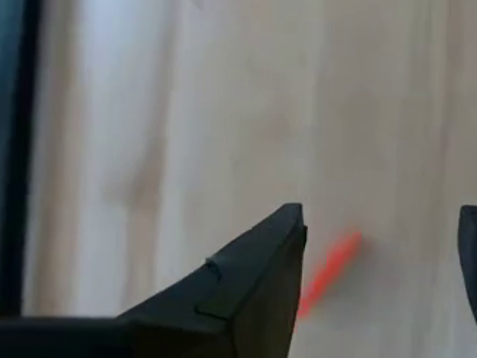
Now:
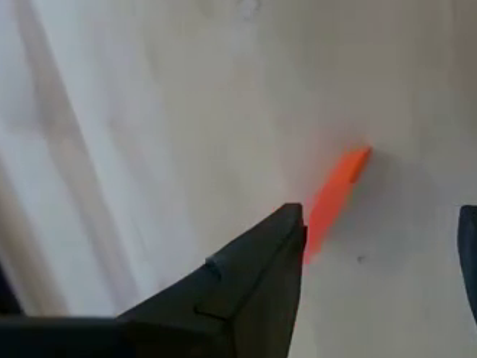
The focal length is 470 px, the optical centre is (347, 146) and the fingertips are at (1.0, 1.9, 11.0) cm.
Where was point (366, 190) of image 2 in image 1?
[358, 271]
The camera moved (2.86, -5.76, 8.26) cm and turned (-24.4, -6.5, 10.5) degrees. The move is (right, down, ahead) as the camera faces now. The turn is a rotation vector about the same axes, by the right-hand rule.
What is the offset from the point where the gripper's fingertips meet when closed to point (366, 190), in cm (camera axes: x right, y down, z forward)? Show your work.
Same point in image 1: (358, 271)
Lens distortion: small
Without the rotation = (358, 271) rotated by (24.4, 6.5, -10.5) degrees = (416, 59)
Parallax in y = 59 - 190 = -131 px
Pixels from centre = 59 - 146 = -87 px
Depth = (focal length * move down - pixels from centre * move ahead) / parallax = (470 * (-5.76) - (-87) * 8.26) / (-131) = (-2707.2 - (-718.62)) / (-131) = -1988.58 / (-131) = 15.2 cm
Right of the camera = (x - centre x) * depth / focal length = (366 - 347) * 15.2 / 470 = 0.6 cm
Down from the camera = (y - centre y) * depth / focal length = (190 - 146) * 15.2 / 470 = 1.4 cm
Offset = (right, down, depth) - fingertips = (0.6, 1.4, 15.2) - (1.0, 1.9, 11.0) = (-0.4, -0.5, 4.2) cm
If I closed now, would that point be between the fingertips? no
